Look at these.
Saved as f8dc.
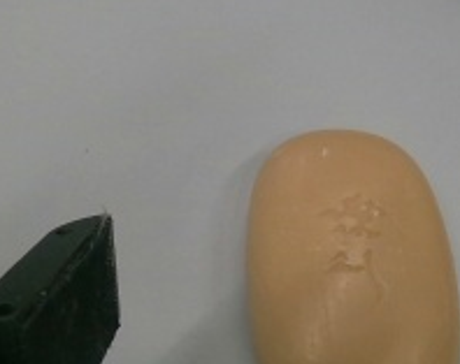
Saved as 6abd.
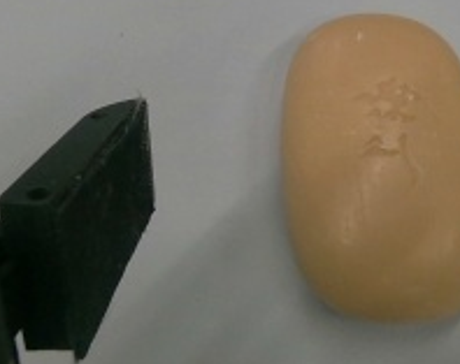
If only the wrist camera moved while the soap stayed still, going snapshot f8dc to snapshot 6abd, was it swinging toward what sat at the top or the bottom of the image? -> the bottom
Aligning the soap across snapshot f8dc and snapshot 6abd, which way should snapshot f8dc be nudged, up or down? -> up
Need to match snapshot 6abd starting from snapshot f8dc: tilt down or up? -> down
